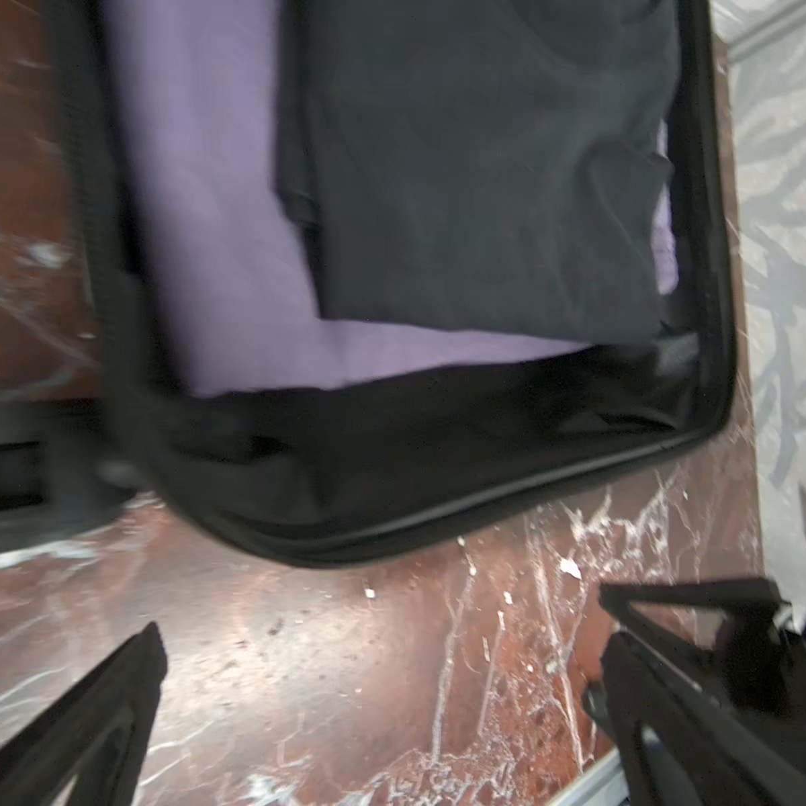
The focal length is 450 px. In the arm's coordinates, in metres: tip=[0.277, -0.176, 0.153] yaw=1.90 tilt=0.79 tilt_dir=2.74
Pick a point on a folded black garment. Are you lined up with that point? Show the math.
Folded black garment: at (478, 182)
Where the gripper would land if lowered vertically: (206, 543)
Offset right in the picture: about 0.096 m
Offset up in the picture: about 0.155 m
Picture right, in the arm's axes = (cos(yaw), sin(yaw)) = (cos(1.90), sin(1.90)) = (-0.323, 0.946)
Picture up, in the arm's axes = (-sin(yaw), cos(yaw)) = (-0.946, -0.323)
Move = offset right * picture right + offset up * picture up = 0.096 * (-0.323, 0.946) + 0.155 * (-0.946, -0.323) = (-0.178, 0.041) m
New position = tip + move = (0.277, -0.176) + (-0.178, 0.041) = (0.099, -0.135) m
Distance to move = sqrt((-0.178)^2 + 0.041^2) = 0.183 m
Lined up (within 0.02 m)? 0.183 >= 0.02, so no
